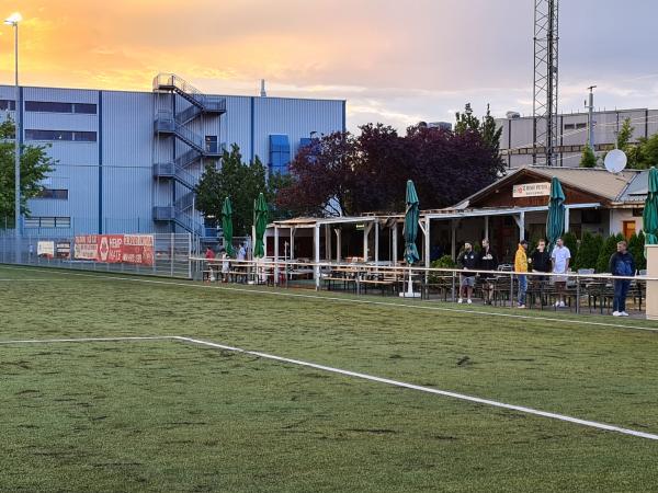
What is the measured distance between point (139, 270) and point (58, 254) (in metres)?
11.8

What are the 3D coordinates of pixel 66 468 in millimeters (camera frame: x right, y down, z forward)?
(-1743, 1474, 6832)

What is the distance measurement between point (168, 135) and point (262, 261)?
123 ft

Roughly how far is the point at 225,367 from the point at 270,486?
19.6 feet

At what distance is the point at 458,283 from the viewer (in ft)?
83.3

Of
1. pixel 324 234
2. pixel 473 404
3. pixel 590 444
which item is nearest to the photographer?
pixel 590 444

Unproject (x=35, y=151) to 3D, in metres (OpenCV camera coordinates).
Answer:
(-17.91, -5.79, 62.84)

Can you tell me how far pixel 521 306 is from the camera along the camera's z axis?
2312cm

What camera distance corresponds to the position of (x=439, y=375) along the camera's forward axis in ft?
37.8

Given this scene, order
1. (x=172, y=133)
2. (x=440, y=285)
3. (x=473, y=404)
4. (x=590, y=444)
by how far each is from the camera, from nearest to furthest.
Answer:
(x=590, y=444) → (x=473, y=404) → (x=440, y=285) → (x=172, y=133)

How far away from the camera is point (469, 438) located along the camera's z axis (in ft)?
25.6

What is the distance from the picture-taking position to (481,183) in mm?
49906

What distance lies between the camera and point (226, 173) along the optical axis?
65.0m

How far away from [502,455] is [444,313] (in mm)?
14190

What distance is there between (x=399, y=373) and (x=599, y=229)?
2336 cm

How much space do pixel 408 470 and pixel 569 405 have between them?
3122mm

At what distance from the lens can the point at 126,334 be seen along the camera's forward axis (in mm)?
16469

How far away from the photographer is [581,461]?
7000 millimetres

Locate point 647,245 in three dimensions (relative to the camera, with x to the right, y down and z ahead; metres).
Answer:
(6.13, -0.01, 19.80)

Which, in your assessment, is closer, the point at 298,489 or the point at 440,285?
the point at 298,489

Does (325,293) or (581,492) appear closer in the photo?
(581,492)

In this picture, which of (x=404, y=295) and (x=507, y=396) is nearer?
(x=507, y=396)

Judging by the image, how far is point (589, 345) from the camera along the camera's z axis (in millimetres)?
15016
